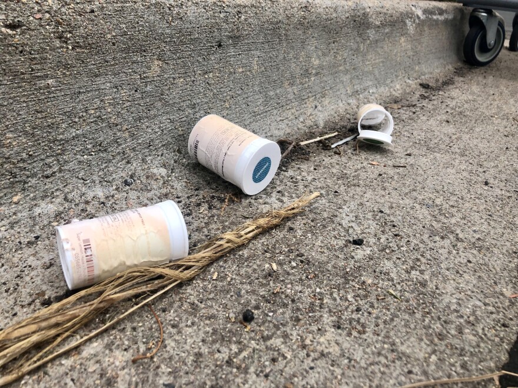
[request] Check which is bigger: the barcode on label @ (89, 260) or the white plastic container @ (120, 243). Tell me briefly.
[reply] my pick is the white plastic container
